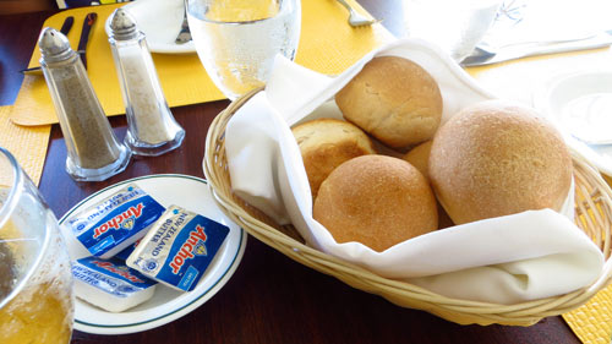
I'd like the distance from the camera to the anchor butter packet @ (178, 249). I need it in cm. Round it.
around 34 cm
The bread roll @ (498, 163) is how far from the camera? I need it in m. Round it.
around 0.32 m
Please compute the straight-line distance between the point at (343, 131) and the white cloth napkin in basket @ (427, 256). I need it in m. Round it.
around 0.13 m
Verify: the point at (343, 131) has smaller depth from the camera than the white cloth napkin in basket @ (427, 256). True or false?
false
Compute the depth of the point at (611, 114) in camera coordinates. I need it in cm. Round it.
around 47 cm
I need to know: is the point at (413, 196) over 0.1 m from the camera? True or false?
true
